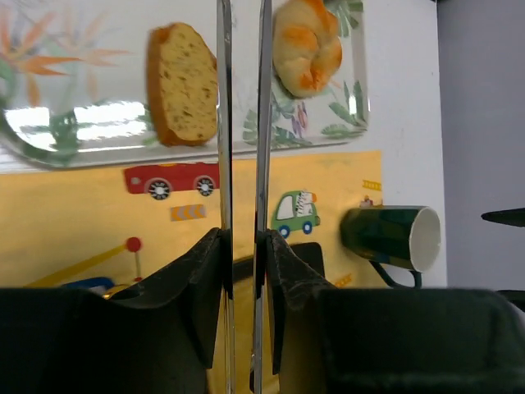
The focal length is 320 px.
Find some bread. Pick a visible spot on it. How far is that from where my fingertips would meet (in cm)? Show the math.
Where the fingertips would meet: at (244, 236), depth ≈ 14.9 cm
Bread: at (181, 67), depth ≈ 28.0 cm
Forward = object depth − fingertip depth = 28.0 − 14.9 = 13.1 cm
Right of the fingertips ≈ -6.0 cm
Down from the fingertips ≈ -13.2 cm
Total distance = √(forward² + right² + down²) = √(13.1² + (-6.0)² + (-13.2)²) = 19.5 cm
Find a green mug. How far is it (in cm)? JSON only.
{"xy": [399, 237], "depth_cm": 38.6}
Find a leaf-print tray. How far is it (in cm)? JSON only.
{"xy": [74, 106], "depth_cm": 25.3}
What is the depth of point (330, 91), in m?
0.441
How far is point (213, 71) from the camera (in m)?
0.299
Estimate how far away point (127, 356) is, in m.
0.053
